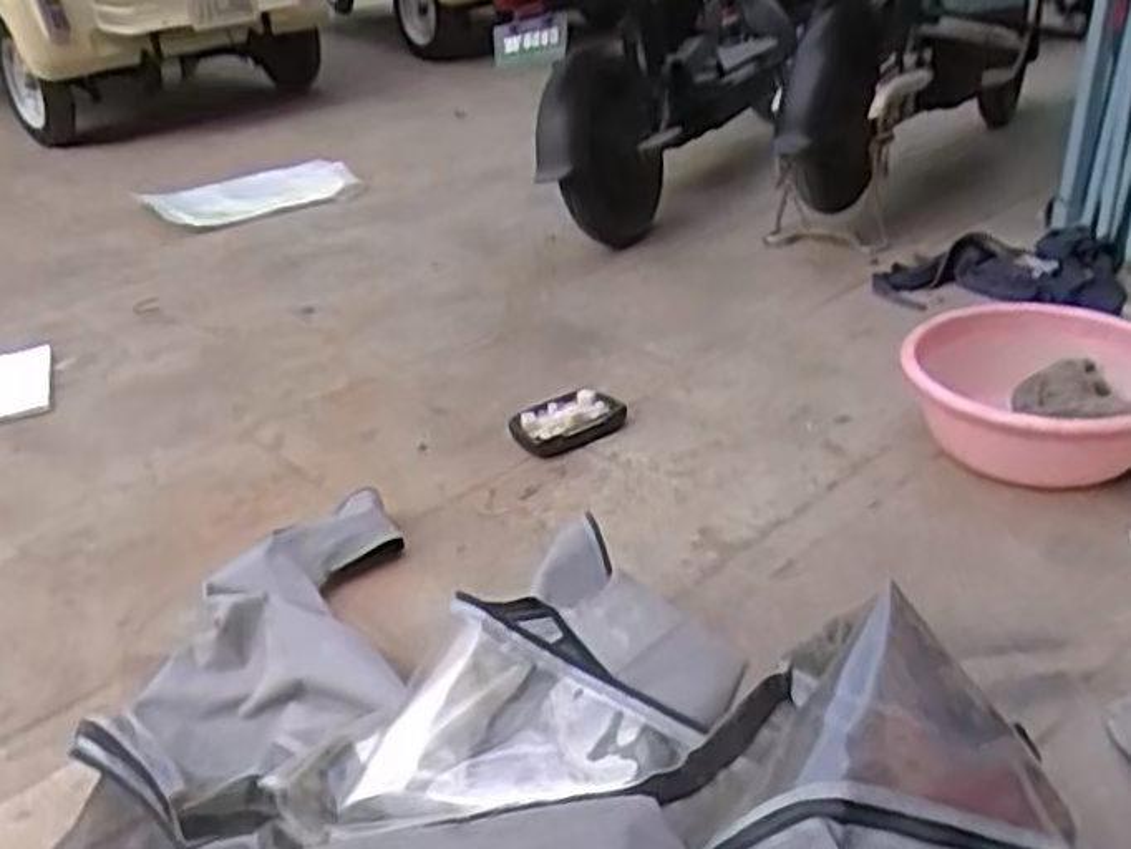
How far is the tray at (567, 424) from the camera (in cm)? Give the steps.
Endpoints: (516, 442), (621, 401)
True size ≈ 16.9 cm
Size in pixels = √((621 − 516)² + (442 − 401)²) = 113 px
Focal length ≈ 1050 px
Depth = focal length × true size ÷ size in pixels = 1050 × 16.9 ÷ 113 = 157.0 cm
